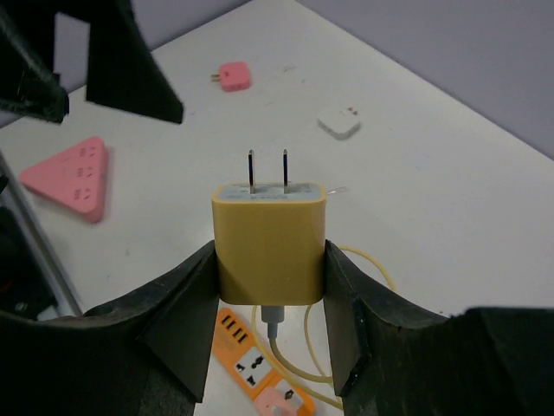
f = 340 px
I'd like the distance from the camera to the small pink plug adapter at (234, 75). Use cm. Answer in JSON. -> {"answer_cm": 66.4}
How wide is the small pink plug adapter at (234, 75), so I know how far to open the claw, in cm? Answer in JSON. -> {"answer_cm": 7.9}
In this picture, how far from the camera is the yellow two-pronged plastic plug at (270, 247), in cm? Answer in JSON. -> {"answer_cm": 12.2}
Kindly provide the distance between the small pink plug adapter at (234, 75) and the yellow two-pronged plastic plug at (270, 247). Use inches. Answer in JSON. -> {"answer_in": 24.1}
